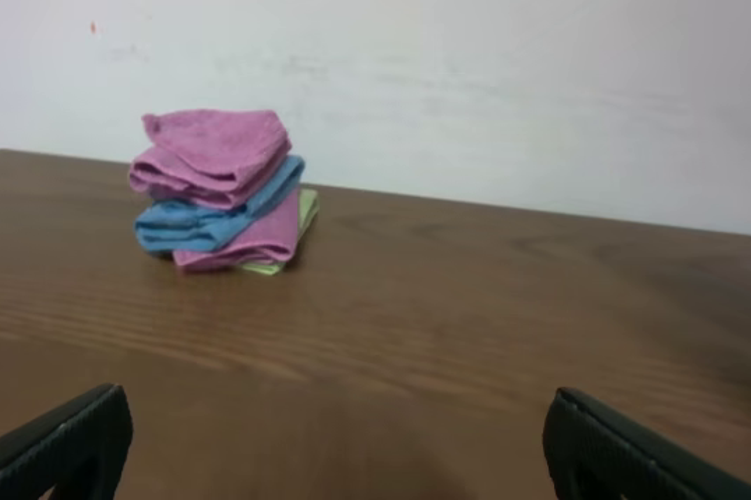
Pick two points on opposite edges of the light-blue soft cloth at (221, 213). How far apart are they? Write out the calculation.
Actual size ≈ 15.6 cm
Endpoints: (140, 241), (292, 189)
Apparent size = √((292 − 140)² + (241 − 189)²) = 161 px
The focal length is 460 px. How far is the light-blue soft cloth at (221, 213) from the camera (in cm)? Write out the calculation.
Distance from the camera = focal length × actual size / apparent size = 460 × 15.6 / 161 = 44.6 cm
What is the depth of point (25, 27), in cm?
62.4
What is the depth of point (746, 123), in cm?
54.8
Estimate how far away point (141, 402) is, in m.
0.298
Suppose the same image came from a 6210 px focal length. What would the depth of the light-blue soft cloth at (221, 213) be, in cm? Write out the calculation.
Distance from the camera = focal length × actual size / apparent size = 6210 × 15.6 / 161 = 601.7 cm
